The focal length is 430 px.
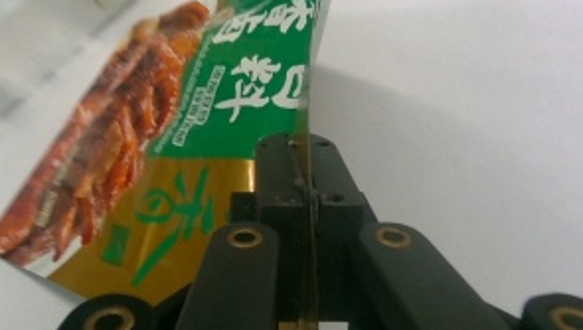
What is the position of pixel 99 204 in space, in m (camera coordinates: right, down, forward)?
(-0.092, 0.019, 0.199)

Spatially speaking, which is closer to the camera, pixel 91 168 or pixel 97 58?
pixel 91 168

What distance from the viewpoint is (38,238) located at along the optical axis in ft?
0.65

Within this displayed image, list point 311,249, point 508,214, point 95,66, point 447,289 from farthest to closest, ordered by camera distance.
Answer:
1. point 95,66
2. point 508,214
3. point 311,249
4. point 447,289

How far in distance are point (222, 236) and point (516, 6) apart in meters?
0.22

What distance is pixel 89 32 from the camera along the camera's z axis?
26.7 cm

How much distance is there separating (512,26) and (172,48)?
17.9 centimetres

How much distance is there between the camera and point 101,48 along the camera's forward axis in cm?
26.5

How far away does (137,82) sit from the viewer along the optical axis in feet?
0.76

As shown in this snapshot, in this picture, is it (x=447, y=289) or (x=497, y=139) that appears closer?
(x=447, y=289)

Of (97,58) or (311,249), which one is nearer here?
(311,249)

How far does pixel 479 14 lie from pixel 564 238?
0.401 feet

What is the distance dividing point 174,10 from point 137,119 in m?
0.09

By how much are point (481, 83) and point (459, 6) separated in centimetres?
5.4

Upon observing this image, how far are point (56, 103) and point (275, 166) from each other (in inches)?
8.14

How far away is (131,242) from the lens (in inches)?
7.35

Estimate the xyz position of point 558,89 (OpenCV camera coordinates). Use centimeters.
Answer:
(11.9, -3.4, 20.1)

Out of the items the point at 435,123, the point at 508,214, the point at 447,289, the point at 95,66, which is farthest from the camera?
the point at 95,66

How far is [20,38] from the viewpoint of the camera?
0.23 m

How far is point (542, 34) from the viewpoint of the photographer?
217 millimetres

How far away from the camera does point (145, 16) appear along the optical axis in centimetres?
27.4

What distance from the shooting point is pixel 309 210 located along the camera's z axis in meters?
0.08

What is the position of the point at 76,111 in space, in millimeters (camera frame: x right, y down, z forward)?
(-124, -30, 235)
